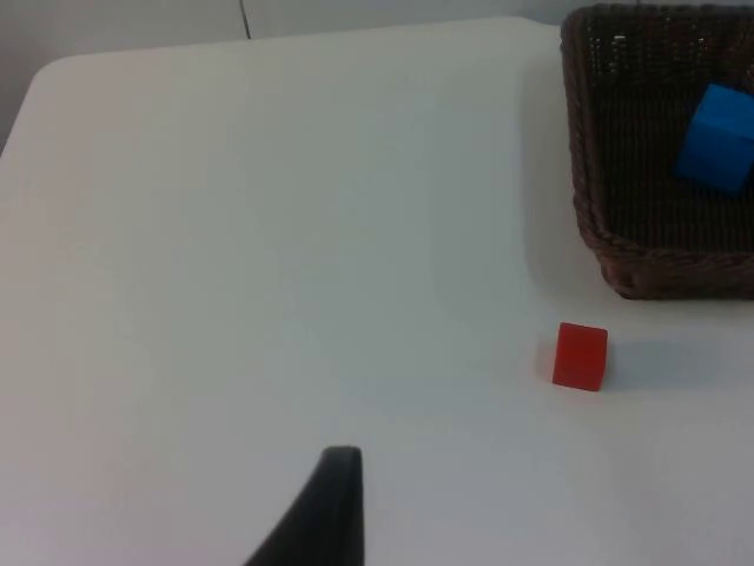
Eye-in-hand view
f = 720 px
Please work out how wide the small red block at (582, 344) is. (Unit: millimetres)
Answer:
about 29 mm
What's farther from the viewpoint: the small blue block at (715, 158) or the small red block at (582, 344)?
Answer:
the small blue block
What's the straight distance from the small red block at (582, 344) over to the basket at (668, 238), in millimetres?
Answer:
about 132 mm
